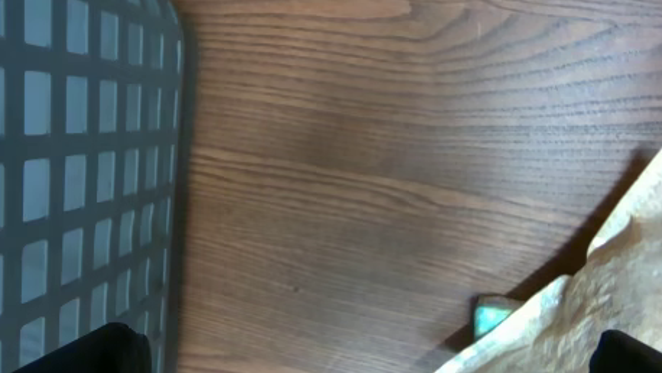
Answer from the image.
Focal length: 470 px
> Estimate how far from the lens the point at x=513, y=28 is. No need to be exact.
~30 cm
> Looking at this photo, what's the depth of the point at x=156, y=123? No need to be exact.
~30 cm
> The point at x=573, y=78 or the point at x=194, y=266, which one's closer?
the point at x=573, y=78
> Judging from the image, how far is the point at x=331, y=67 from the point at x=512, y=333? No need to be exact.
~22 cm
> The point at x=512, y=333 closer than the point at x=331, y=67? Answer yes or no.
yes
